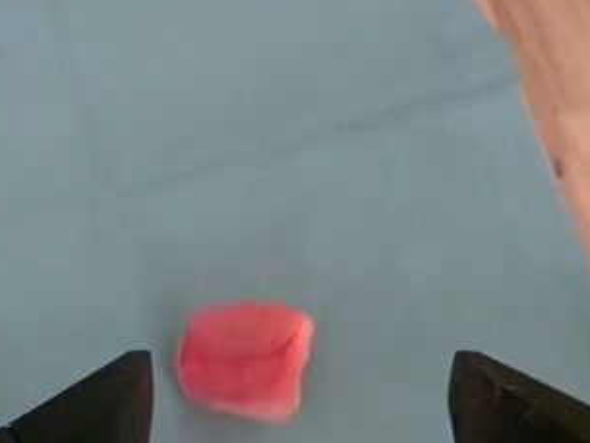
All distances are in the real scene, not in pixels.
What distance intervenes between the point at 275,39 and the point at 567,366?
0.363 ft

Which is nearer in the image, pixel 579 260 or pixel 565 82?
pixel 579 260

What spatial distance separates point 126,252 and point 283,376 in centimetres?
5.2

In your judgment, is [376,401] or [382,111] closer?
[376,401]

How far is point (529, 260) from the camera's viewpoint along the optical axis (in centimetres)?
15.9

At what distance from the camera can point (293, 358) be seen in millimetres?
126

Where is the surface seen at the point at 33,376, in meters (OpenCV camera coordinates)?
(-0.060, 0.036, 0.137)

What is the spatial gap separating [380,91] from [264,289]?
62 mm

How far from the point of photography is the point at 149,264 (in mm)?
149

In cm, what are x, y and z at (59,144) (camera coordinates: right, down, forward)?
(-6.1, -2.0, 15.7)

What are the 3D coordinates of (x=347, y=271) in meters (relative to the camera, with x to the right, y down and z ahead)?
(0.012, 0.012, 0.153)

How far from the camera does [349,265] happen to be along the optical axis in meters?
0.154

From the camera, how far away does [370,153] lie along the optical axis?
16.5 centimetres

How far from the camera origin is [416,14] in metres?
0.181

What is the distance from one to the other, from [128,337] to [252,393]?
0.036m

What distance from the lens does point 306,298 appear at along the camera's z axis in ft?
0.492

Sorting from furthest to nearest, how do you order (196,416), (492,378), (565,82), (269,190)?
1. (565,82)
2. (269,190)
3. (196,416)
4. (492,378)

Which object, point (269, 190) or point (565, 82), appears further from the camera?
point (565, 82)

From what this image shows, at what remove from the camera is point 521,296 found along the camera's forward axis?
0.511 feet

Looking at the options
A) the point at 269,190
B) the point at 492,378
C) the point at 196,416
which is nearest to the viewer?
the point at 492,378

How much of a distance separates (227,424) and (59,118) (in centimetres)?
8.9

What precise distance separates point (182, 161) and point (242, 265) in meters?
0.031

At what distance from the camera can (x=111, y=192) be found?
0.154 meters
